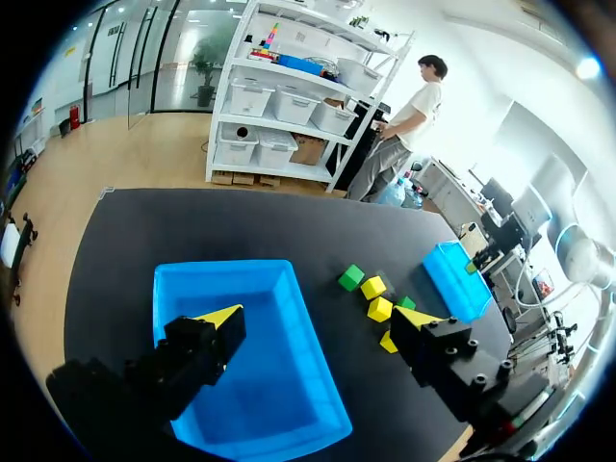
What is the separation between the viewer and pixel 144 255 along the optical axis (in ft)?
0.749

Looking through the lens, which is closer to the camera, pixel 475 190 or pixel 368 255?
pixel 368 255

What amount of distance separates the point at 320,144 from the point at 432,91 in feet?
3.393

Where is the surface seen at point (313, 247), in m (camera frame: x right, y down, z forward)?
(-0.008, 0.024, 0.383)

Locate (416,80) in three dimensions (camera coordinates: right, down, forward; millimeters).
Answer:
(1218, -1906, 1723)

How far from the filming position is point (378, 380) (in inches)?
9.81

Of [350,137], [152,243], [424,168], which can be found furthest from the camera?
[424,168]

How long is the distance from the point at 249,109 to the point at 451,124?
2854 millimetres

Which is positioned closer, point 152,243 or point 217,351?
point 217,351

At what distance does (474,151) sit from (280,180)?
10.905 ft

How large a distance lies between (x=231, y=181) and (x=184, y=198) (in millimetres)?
1254

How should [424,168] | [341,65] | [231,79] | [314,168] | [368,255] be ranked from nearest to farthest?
1. [368,255]
2. [231,79]
3. [341,65]
4. [314,168]
5. [424,168]

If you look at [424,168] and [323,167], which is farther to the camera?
[424,168]

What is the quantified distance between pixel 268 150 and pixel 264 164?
0.403ft

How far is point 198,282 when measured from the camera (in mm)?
215

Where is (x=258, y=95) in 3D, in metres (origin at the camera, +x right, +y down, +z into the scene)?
(-0.377, -0.895, 1.036)

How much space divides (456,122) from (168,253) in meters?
3.523

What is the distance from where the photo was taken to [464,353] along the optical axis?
5.2 centimetres

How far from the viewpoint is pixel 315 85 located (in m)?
1.403

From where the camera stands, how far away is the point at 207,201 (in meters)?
0.348

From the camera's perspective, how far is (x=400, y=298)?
38.3cm

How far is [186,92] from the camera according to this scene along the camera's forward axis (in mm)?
1871

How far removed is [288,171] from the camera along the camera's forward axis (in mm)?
1581
